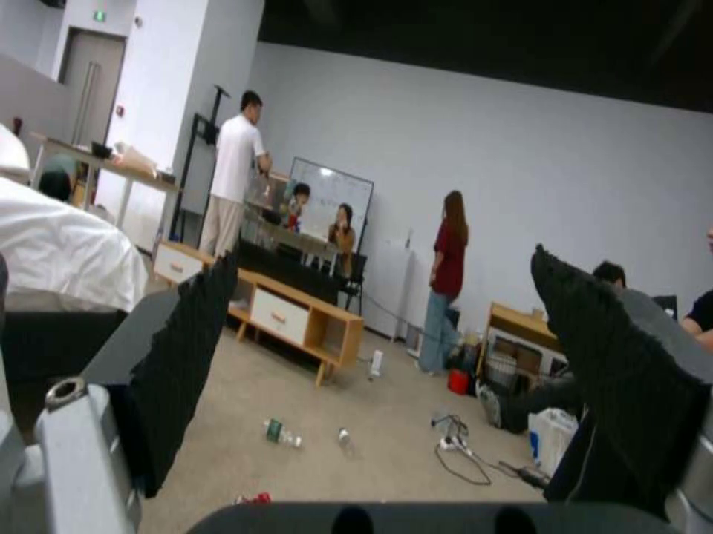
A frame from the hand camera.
> Pixel x=33, y=108: how much farther than pixel x=552, y=231, in m? A rough figure will do.
1.7 metres
> Tell me whether pixel x=264, y=271 is closer to the camera than pixel x=30, y=41.
Yes
> How far is pixel x=30, y=41 located from pixel x=145, y=165, in m? A rough figure will do.
6.8 metres
> Depth reading at pixel x=383, y=93, in m? A rough figure will do.
5.8 metres
> Relative to the camera, is pixel x=548, y=142 nearer than pixel x=145, y=165?
No
> Pixel x=552, y=231 from pixel x=548, y=142, distance, in m? A rough figure will do.
0.9 metres
